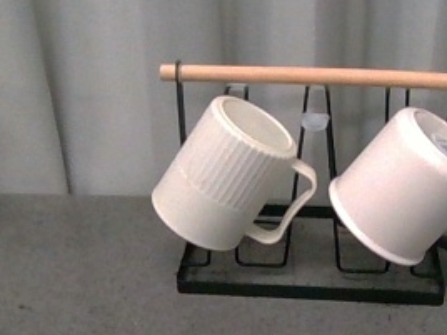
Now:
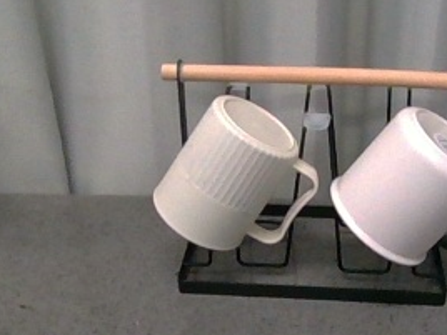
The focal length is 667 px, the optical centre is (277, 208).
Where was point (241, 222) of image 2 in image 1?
[239, 222]
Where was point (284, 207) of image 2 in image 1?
[282, 207]
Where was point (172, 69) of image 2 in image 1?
[171, 69]
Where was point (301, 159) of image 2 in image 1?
[299, 159]
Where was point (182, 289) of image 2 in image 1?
[181, 289]
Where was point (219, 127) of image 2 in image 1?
[217, 127]
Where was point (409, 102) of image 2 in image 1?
[407, 102]
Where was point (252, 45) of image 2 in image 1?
[250, 46]
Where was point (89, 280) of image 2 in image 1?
[87, 281]
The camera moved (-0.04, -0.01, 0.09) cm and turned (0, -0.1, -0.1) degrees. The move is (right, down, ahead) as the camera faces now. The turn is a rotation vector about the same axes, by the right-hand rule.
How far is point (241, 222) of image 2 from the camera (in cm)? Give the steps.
In image 1: (239, 222)
Lens distortion: small
Corrected for the turn = (239, 222) rotated by (0, 0.1, 0.1) degrees = (240, 222)
Disparity in x = 240 - 241 = -1 px, too small to triangulate
Depth ≈ 51.4 cm
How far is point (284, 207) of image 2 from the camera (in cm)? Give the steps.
In image 1: (282, 207)
Lens distortion: small
Corrected for the turn = (282, 207) rotated by (0, 0.1, 0.1) degrees = (283, 207)
Disparity in x = 283 - 284 = -1 px, too small to triangulate
Depth ≈ 60.5 cm
